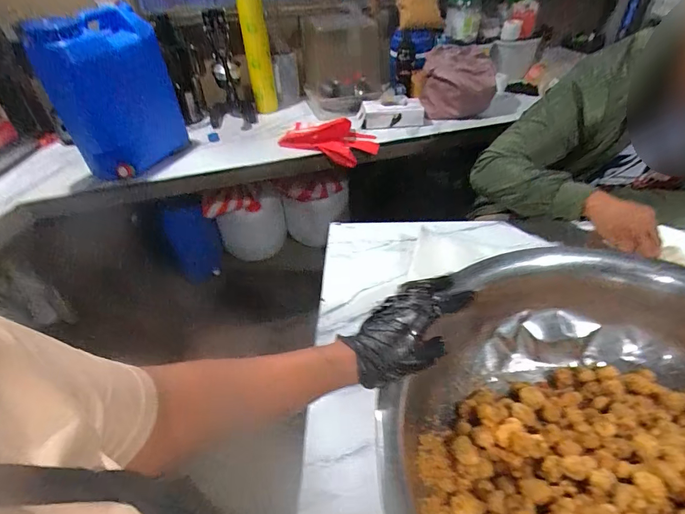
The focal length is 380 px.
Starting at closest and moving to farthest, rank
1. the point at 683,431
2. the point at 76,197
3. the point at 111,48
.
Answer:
the point at 683,431 → the point at 111,48 → the point at 76,197

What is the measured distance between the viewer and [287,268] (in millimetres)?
2097

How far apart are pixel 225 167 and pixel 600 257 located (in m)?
1.13

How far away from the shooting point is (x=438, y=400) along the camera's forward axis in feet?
1.74

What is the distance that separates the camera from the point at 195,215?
136.0cm

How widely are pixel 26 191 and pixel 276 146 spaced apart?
0.79 meters

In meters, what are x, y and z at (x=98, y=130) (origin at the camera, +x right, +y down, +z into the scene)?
(-0.719, -0.375, 1.124)

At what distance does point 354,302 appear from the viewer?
73.6cm

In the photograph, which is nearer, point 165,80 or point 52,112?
point 165,80

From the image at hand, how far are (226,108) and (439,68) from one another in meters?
0.86

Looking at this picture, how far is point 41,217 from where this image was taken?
1173 mm

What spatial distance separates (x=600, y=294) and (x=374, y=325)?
36.9 centimetres

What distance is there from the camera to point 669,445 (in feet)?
1.51

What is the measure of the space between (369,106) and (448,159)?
41.0 centimetres

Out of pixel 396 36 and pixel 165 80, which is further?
pixel 396 36

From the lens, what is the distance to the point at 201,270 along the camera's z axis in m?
1.59

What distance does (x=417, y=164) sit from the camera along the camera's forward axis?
160.8cm

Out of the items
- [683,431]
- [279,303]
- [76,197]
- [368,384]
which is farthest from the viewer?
[279,303]

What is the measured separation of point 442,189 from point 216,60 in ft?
3.56

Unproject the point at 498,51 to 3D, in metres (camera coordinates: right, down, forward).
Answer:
(0.722, -0.952, 1.765)

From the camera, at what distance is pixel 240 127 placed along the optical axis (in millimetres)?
1594

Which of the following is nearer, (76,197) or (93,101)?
(93,101)

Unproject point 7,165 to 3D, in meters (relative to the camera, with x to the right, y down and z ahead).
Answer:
(-1.112, -0.303, 1.264)
